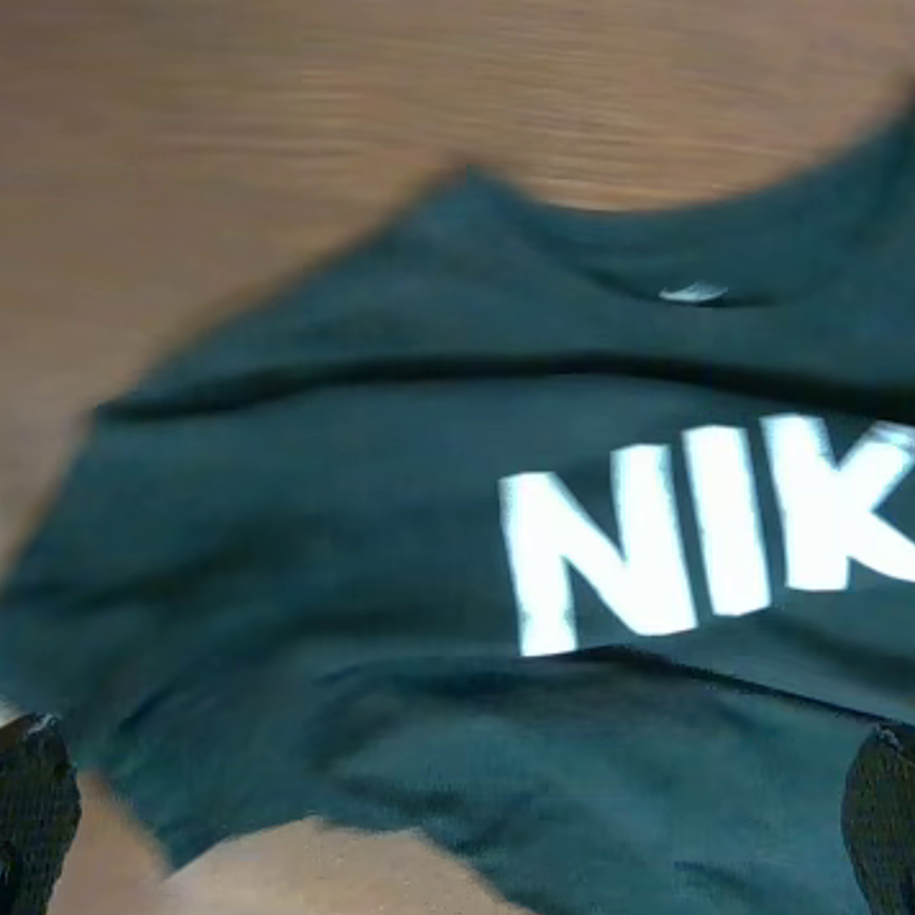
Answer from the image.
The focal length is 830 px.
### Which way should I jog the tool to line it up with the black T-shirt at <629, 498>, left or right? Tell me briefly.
Right, judging by the image.

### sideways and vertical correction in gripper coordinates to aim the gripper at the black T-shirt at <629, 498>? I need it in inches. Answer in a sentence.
Move the gripper 2.9 inches to the right and 3.9 inches down.

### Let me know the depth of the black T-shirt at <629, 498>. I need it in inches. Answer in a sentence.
I'd say 14.5 inches.

